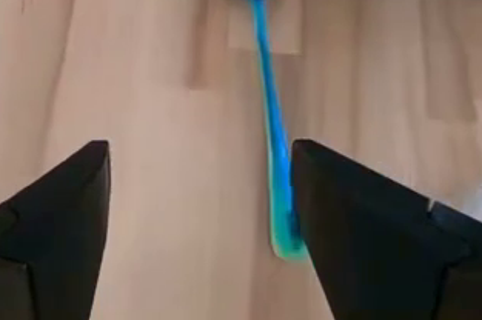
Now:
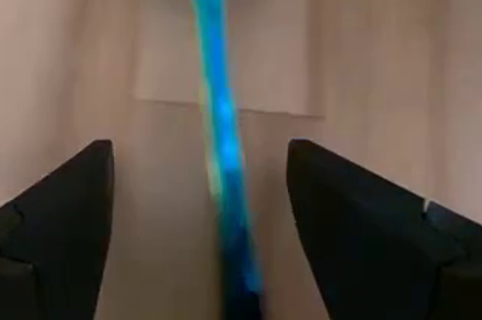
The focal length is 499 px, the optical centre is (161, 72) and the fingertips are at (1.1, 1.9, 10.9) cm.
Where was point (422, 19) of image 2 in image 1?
[350, 16]
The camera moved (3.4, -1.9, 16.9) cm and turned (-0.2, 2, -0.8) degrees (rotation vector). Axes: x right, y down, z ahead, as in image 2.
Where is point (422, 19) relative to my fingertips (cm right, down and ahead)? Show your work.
Match in image 1: (350, 16)
Lens distortion: small
Corrected for the turn = (350, 16) rotated by (0.2, -2, 0.8) degrees = (331, 17)
Parallax in x = 331 − 422 = -91 px
Pixels from centre = 331 − 161 = 170 px
Depth = (focal length × move right − pixels from centre × move ahead) ÷ parallax = (499 × 3.4 − 170 × 16.9) ÷ (-91) = (1696.6 − 2873) ÷ (-91) = -1176.4 ÷ (-91) = 12.9 cm
Right of the camera = (x − centre x) × depth ÷ focal length = (422 − 161) × 12.9 ÷ 499 = 6.7 cm
Down from the camera = (y − centre y) × depth ÷ focal length = (19 − 72) × 12.9 ÷ 499 = -1.4 cm
From the fingertips = (right, down, depth) − fingertips = (6.7, -1.4, 12.9) − (1.1, 1.9, 10.9) = (5.6, -3.3, 2.0) cm
Is that point where the fingertips would close? no
